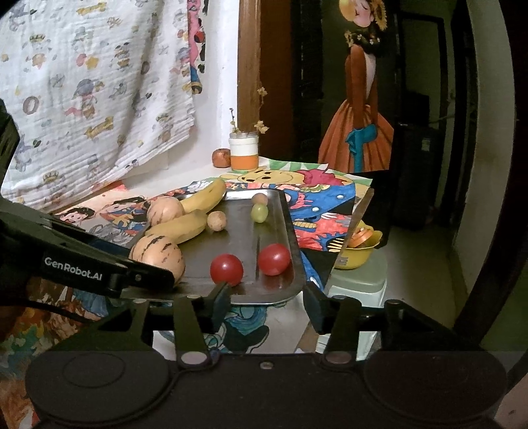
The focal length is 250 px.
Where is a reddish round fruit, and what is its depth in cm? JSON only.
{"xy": [226, 268], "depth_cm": 20.6}
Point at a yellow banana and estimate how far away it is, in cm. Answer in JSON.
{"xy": [185, 227], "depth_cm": 29.4}
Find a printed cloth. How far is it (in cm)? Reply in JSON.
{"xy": [96, 91], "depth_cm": 35.1}
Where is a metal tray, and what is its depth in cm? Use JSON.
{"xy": [244, 237], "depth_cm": 31.1}
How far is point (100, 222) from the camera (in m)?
0.337
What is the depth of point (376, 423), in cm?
3.2
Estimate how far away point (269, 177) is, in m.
0.611
